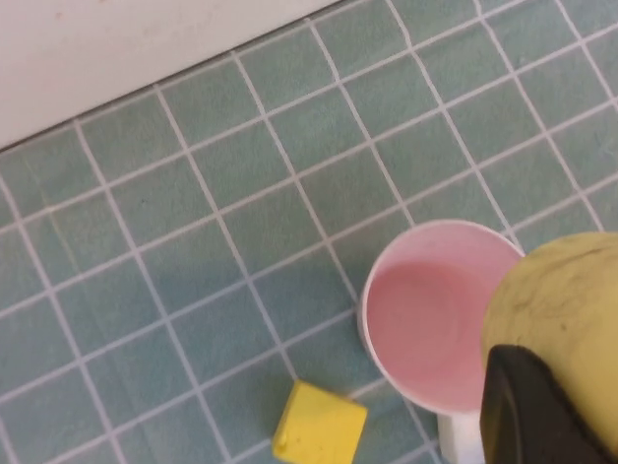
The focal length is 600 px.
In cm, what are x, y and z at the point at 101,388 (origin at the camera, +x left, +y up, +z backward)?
(11.0, -8.3, -31.9)

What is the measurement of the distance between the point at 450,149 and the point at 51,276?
0.788 ft

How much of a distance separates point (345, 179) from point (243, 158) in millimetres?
62

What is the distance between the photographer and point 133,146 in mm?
350

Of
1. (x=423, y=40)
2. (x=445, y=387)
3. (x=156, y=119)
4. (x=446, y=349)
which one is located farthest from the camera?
(x=423, y=40)

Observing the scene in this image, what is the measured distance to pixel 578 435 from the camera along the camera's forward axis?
8.1cm

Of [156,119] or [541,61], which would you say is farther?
[541,61]

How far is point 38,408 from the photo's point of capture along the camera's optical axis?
31.4 centimetres

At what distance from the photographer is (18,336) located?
1.056ft

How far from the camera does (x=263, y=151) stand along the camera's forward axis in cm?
35.5

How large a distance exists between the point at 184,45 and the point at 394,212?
0.513 feet

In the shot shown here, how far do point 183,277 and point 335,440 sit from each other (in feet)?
0.400

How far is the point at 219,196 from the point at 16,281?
4.68 inches

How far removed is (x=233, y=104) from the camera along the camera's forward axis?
0.360 m

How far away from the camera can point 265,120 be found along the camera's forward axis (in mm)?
359

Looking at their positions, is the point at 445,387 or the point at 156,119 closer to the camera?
the point at 445,387

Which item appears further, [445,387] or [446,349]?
[446,349]

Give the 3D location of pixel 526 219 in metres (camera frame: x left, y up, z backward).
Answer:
(-0.129, 0.008, -0.355)

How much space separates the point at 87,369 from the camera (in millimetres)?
320

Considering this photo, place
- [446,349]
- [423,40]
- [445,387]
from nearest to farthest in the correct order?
[445,387] < [446,349] < [423,40]

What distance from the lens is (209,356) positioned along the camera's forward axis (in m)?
0.326

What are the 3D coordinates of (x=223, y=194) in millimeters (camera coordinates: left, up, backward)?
(49, 22, -347)

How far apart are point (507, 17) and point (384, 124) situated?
0.361ft
